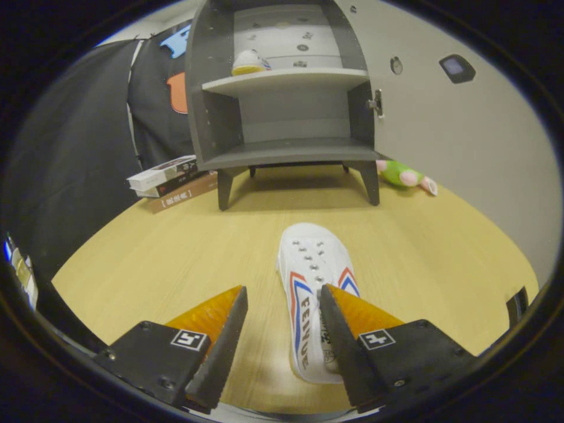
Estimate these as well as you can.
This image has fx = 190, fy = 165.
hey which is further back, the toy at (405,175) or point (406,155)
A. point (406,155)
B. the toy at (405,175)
B
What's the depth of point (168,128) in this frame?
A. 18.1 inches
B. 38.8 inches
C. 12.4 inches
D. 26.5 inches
D
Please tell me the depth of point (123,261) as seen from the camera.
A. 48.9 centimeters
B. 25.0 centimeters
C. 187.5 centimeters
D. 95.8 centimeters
B
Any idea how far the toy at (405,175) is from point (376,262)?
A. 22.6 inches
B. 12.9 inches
B
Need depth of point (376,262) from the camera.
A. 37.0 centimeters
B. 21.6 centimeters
B
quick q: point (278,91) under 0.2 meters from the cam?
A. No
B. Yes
A
